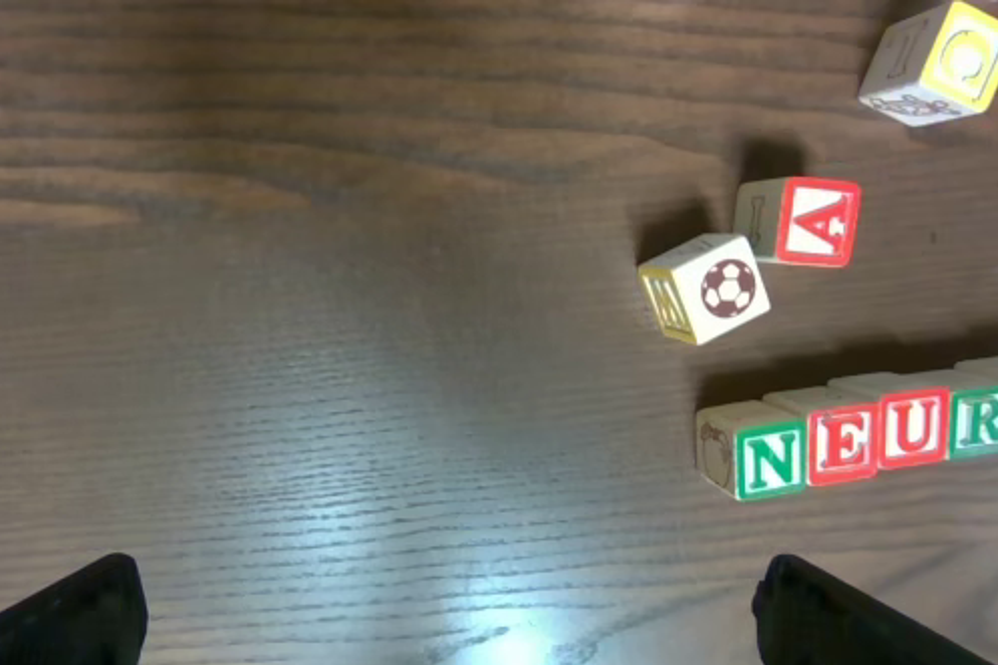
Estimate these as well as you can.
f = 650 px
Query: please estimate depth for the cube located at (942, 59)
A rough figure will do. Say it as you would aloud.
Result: Two hundred twenty-seven millimetres.
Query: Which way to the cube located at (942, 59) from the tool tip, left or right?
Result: Right.
